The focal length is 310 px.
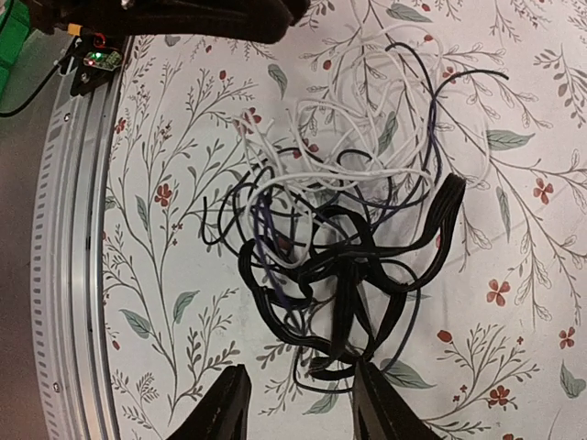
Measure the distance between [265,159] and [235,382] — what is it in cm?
13.2

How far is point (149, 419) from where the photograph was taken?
17.9cm

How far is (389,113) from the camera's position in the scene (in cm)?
16.9

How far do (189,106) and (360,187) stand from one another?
139 mm

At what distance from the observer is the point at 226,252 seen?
0.18 metres

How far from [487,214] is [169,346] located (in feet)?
0.68

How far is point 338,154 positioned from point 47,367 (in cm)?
33.2

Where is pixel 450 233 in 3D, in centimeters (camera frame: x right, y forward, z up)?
(7.0, 12.8, -0.7)

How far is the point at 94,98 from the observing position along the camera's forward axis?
259mm

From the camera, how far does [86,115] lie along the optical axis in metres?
0.26

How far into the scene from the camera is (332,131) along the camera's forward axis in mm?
177

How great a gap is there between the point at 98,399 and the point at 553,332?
0.33 m

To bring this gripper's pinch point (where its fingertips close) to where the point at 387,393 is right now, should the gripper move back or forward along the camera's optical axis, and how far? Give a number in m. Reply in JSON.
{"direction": "back", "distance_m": 0.022}

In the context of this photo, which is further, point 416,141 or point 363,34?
point 363,34

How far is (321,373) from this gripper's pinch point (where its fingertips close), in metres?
0.07

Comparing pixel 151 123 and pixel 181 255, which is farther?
pixel 151 123

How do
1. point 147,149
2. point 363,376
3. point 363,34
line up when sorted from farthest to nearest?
point 147,149
point 363,34
point 363,376

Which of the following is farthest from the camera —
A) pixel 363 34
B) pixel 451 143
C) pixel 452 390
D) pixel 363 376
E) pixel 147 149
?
pixel 147 149

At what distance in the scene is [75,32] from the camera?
0.696 ft

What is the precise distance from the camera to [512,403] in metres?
0.12

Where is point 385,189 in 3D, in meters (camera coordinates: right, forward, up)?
(0.049, 0.162, 0.015)

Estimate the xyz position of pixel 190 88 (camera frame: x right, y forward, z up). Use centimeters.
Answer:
(-8.0, 21.7, 9.9)

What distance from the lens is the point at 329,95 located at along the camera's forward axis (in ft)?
0.60

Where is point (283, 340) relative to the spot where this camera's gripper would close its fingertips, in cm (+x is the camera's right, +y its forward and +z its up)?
(-0.7, 5.7, -1.0)

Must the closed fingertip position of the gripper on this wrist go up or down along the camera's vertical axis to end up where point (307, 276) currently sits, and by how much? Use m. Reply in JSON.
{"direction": "up", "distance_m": 0.023}

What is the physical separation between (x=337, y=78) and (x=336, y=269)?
117mm

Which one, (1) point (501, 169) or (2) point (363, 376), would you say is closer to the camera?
(2) point (363, 376)
